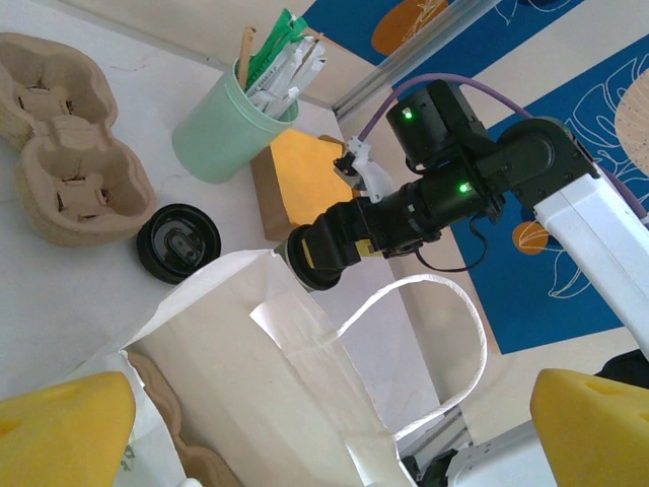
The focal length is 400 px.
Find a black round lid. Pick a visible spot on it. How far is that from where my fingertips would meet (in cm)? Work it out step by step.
Where the fingertips would meet: at (331, 391), depth ≈ 9.4 cm
Black round lid: at (178, 240), depth ≈ 46.9 cm
Forward = object depth - fingertip depth = 46.9 - 9.4 = 37.5 cm
Right of the fingertips ≈ -17.4 cm
Down from the fingertips ≈ -3.7 cm
Straight-line distance = sqrt(forward^2 + right^2 + down^2) = sqrt(37.5^2 + (-17.4)^2 + (-3.7)^2) = 41.5 cm
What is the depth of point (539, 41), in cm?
72.1
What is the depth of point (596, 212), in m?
0.312
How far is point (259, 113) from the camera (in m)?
0.476
